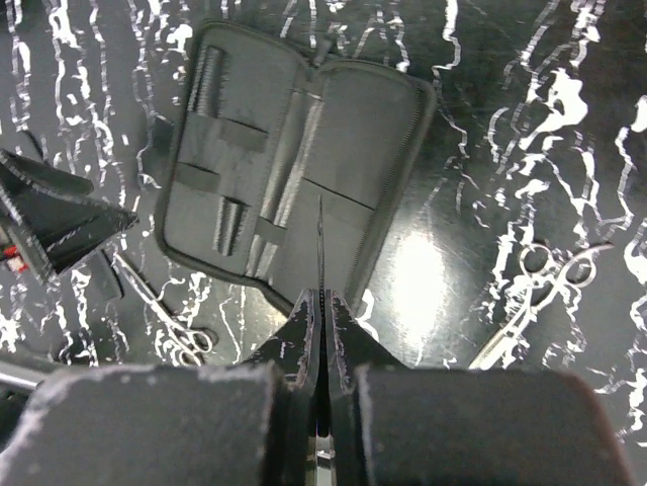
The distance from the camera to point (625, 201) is 0.29 meters.
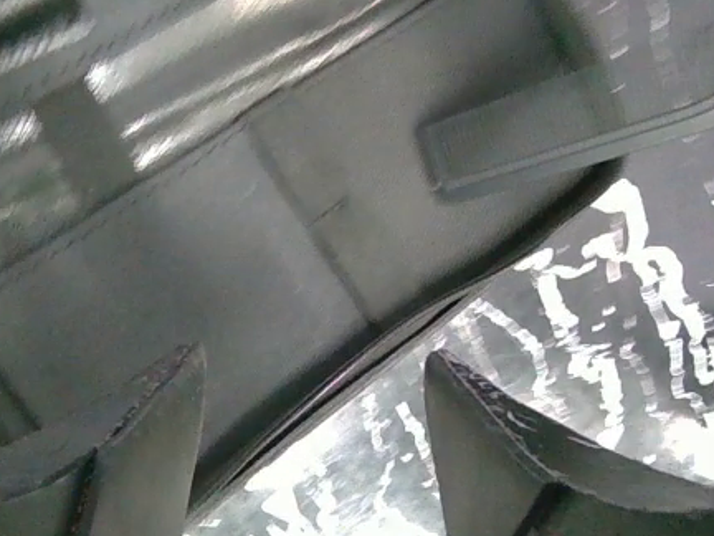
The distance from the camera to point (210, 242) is 0.19 meters.
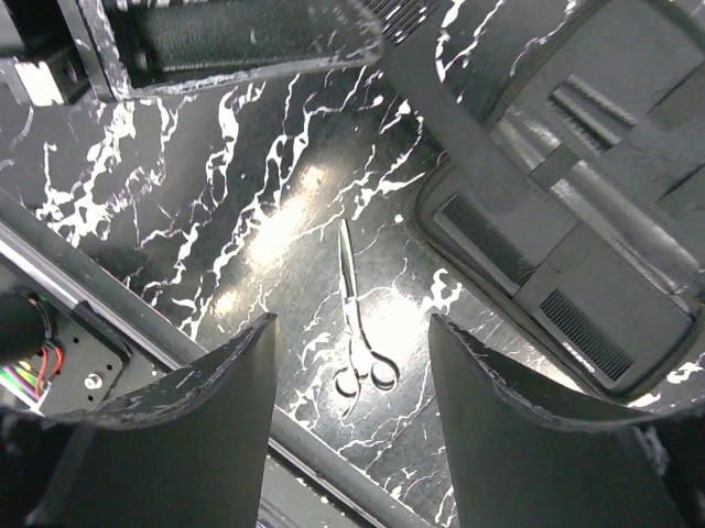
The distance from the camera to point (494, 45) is 0.31 meters.
